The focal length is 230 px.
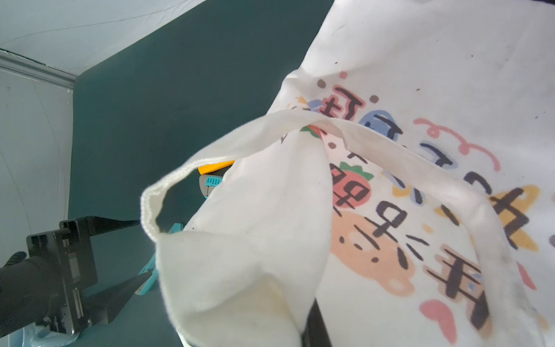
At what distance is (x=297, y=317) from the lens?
0.273 feet

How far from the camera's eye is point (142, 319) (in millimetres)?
411

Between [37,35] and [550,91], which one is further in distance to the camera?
[37,35]

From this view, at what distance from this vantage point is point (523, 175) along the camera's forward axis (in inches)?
7.07

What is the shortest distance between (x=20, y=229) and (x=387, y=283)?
2.543ft

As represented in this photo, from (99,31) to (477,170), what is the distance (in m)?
0.682

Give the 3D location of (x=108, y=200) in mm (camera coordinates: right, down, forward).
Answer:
(-359, 54, 513)

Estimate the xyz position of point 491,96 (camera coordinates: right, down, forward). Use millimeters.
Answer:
(188, -63, 192)

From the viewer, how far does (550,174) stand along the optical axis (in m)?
0.171

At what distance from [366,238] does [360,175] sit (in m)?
0.059

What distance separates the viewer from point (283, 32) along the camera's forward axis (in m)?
0.314

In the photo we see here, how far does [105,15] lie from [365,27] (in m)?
0.495

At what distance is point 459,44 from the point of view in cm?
20.5

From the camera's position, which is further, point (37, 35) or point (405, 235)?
point (37, 35)

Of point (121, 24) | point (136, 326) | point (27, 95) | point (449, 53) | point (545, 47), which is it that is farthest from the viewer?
point (27, 95)

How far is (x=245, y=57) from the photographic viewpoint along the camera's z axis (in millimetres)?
346

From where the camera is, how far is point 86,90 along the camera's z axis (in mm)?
625

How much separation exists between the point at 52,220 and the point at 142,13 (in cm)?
51.6

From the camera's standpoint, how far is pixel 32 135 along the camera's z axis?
0.589 m

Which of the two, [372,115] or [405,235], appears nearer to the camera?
[405,235]

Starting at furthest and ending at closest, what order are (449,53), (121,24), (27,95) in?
1. (27,95)
2. (121,24)
3. (449,53)

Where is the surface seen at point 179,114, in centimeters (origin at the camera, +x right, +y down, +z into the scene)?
(-16.9, -9.5, 41.4)

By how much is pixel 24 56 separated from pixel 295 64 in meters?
0.679
